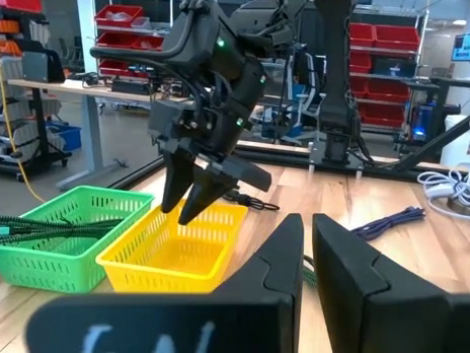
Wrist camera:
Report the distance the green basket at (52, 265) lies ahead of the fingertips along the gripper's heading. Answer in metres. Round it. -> For the fingertips to be even with the green basket at (52, 265), the arm must advance 0.17 m.
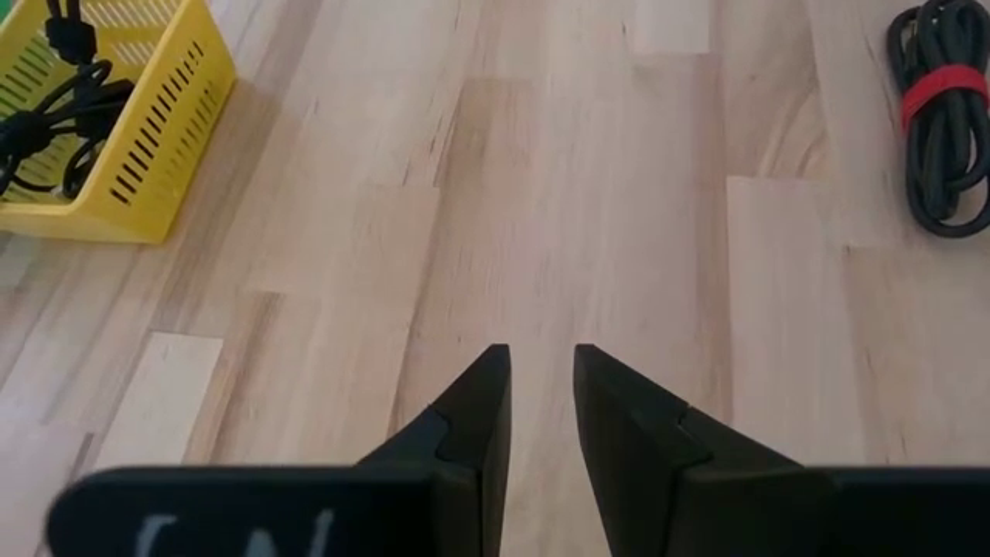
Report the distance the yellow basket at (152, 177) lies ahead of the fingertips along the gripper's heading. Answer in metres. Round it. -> For the fingertips to be even with the yellow basket at (152, 177), the arm must advance 0.16 m.
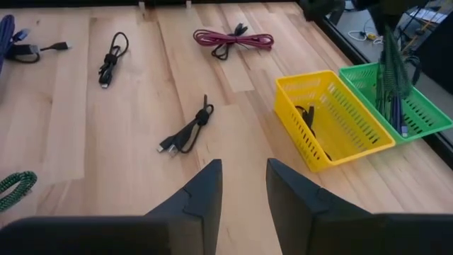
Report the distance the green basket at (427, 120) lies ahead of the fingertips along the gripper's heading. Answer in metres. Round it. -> For the fingertips to be even with the green basket at (427, 120), the arm must advance 0.25 m.
